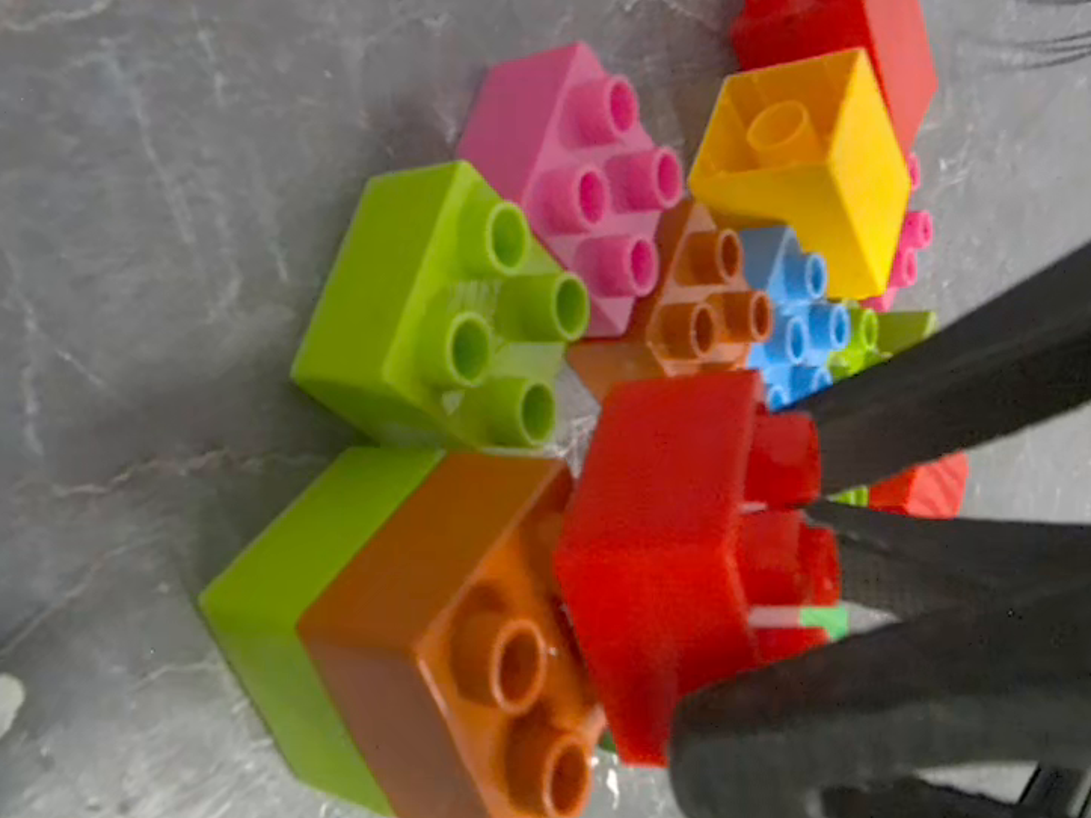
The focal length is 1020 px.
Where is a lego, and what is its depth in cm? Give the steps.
Location: (447, 316)
Edge pixels: (403, 445), (504, 199)
Apparent size = √((504 − 403)² + (445 − 199)²) = 266 px
Real size ≈ 3.3 cm
Depth = focal length × real size ÷ apparent size = 1020 × 3.3 ÷ 266 = 12.7 cm
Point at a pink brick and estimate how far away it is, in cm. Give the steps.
Location: (557, 147)
Edge pixels: (504, 63), (657, 280)
Apparent size = √((657 − 504)² + (280 − 63)²) = 266 px
Real size ≈ 4.1 cm
Depth = focal length × real size ÷ apparent size = 1020 × 4.1 ÷ 266 = 15.7 cm
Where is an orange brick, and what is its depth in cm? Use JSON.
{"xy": [699, 322], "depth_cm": 18.2}
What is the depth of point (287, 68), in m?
0.138
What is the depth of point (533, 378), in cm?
13.9
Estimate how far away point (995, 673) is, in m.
0.088
